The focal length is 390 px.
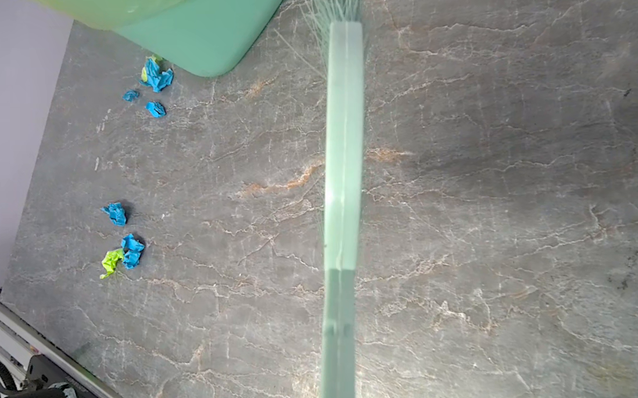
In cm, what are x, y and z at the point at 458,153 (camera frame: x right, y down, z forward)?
(10.6, -3.2, 29.4)

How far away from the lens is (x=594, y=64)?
0.848ft

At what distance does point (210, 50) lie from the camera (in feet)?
1.311

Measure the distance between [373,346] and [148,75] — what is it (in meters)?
0.404

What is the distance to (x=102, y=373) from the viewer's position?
18.10 inches

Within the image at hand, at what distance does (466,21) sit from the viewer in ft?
1.016

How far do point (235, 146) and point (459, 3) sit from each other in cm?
24.2

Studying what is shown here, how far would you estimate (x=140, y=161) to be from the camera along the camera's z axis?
0.492m

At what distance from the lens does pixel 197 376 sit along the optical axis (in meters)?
0.385

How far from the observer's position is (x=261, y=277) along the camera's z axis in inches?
14.43

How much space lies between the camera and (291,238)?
357mm

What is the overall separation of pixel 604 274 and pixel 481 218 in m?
0.079

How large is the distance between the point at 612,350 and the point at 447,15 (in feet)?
0.833

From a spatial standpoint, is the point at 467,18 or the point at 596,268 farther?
the point at 467,18

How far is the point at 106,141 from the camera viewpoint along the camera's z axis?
0.539 m

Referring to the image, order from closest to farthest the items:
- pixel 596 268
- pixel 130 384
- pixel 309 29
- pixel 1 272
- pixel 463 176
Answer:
pixel 596 268, pixel 463 176, pixel 309 29, pixel 130 384, pixel 1 272

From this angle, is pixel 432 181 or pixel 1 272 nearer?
pixel 432 181

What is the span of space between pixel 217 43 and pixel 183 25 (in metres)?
0.037

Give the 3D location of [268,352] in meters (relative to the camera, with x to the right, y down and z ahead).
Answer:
(-0.044, 0.130, 0.348)

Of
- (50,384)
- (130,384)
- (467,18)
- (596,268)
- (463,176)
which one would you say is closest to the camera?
(596,268)

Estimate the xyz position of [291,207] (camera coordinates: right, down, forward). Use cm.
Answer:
(-2.4, 0.8, 36.3)

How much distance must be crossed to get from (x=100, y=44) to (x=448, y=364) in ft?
1.992

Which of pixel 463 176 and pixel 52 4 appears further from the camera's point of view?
pixel 52 4
